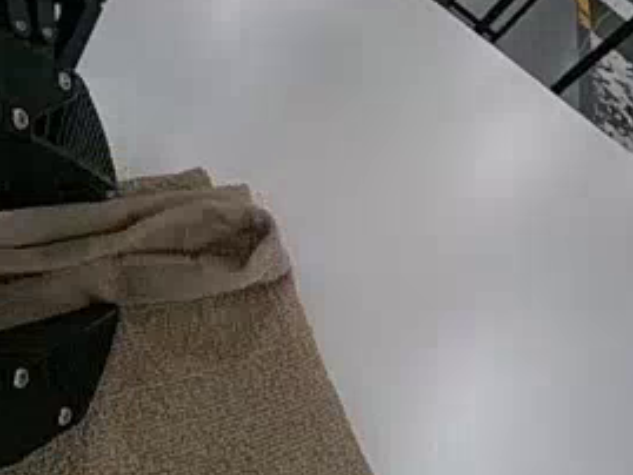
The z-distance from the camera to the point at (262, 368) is 23 centimetres.
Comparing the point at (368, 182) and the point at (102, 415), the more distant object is the point at (368, 182).
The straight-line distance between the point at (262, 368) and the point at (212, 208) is 8 centimetres.
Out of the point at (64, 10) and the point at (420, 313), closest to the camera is the point at (64, 10).
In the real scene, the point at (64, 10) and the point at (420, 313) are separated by 25 centimetres, point to point.
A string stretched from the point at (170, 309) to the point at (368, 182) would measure 19 centimetres.
